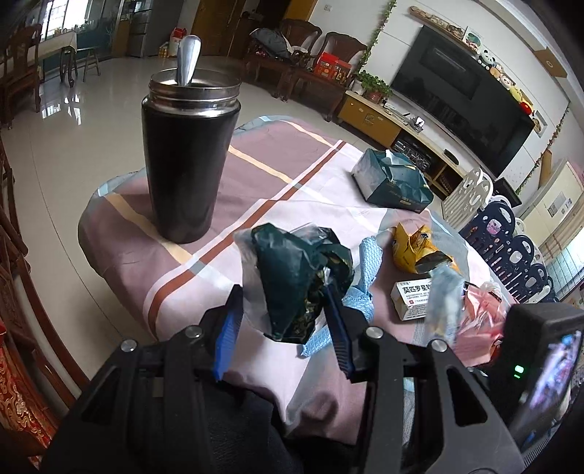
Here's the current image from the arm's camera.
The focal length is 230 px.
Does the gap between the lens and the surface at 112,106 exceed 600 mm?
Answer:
yep
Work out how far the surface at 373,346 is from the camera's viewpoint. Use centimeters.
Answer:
6.8
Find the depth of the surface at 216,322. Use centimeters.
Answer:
8.4
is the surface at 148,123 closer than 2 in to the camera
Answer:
nope
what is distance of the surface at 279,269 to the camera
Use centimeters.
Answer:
9.4
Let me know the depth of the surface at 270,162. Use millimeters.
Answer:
352
